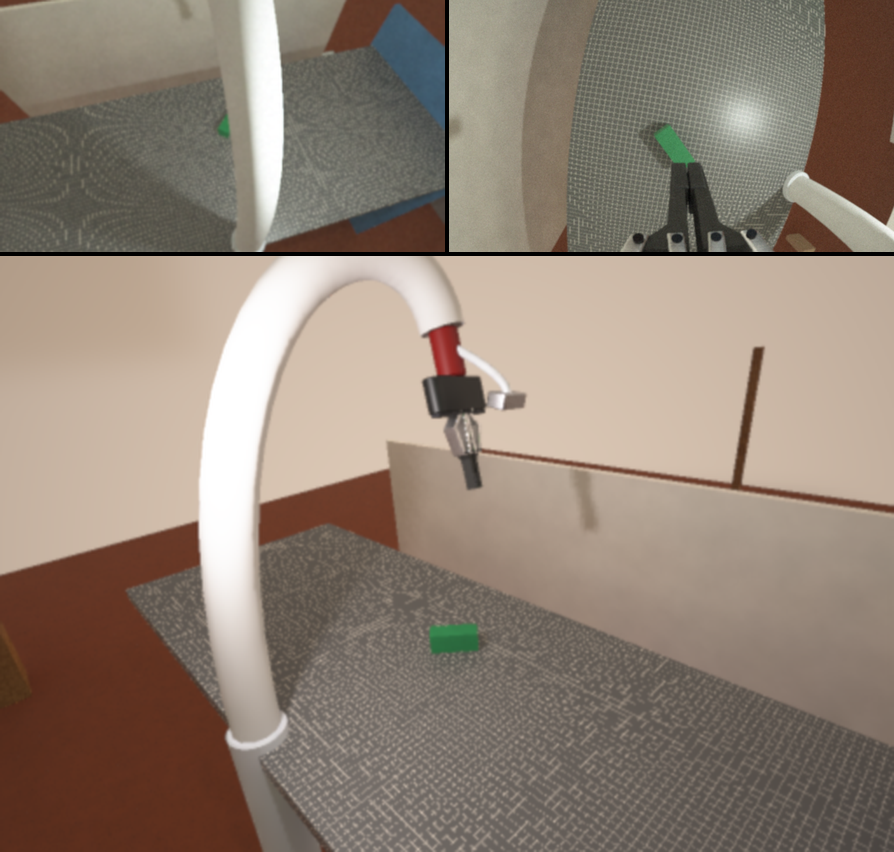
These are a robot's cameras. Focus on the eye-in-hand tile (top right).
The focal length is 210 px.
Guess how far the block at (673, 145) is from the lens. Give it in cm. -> 41.0 centimetres
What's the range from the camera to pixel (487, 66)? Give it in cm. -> 37.6 centimetres
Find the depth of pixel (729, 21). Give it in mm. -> 432 millimetres
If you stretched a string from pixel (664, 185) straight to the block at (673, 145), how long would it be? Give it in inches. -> 4.2 inches
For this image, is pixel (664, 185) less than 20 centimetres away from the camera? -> no
